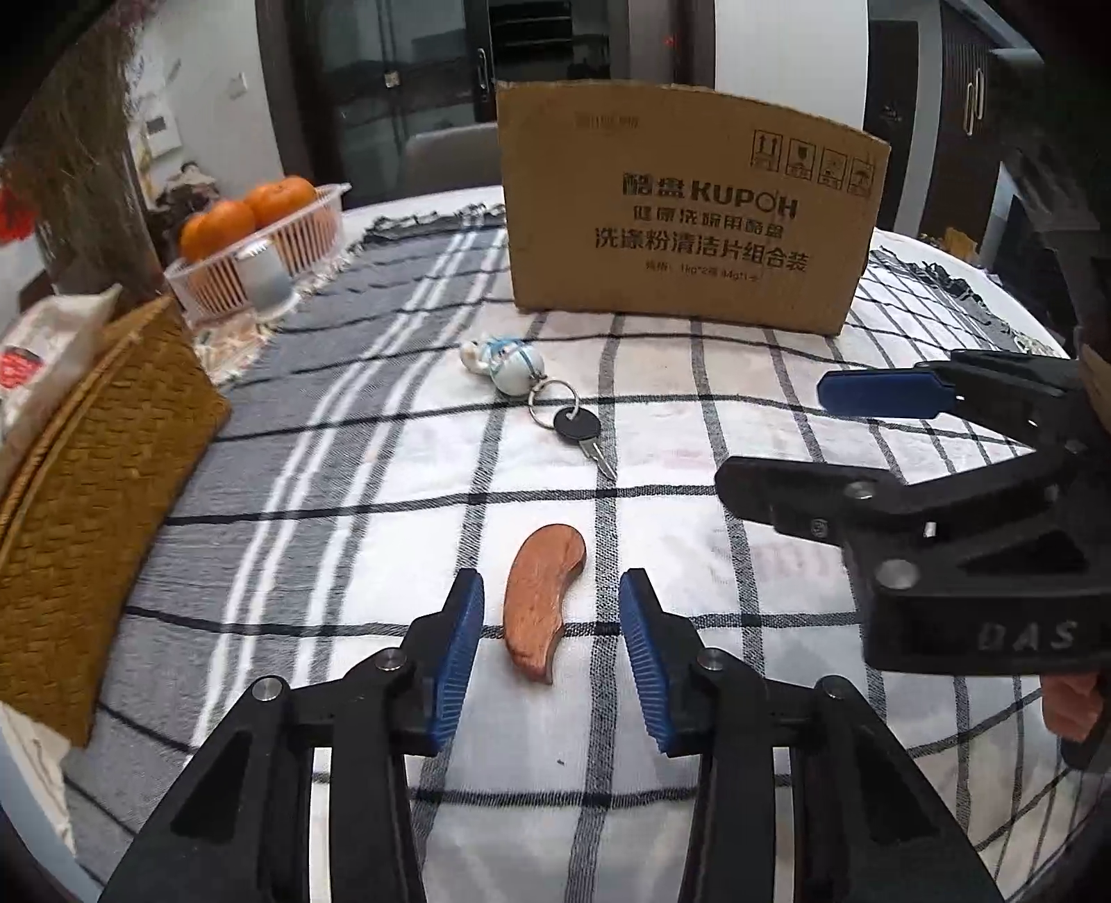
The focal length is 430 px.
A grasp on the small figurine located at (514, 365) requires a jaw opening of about 2.3 centimeters.
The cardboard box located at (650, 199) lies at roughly 19.8 centimeters from the camera.
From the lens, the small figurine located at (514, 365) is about 19.8 centimeters away.
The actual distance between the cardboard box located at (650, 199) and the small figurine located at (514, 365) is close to 12.4 centimeters.
